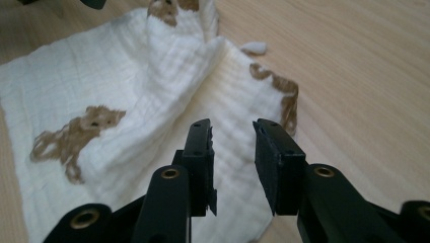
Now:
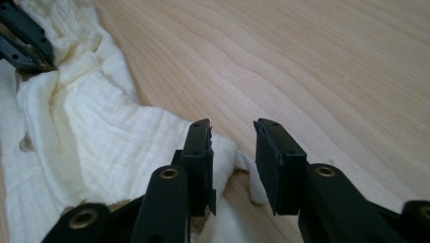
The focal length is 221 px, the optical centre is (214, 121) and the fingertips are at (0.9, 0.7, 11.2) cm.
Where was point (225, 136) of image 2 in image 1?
[231, 144]
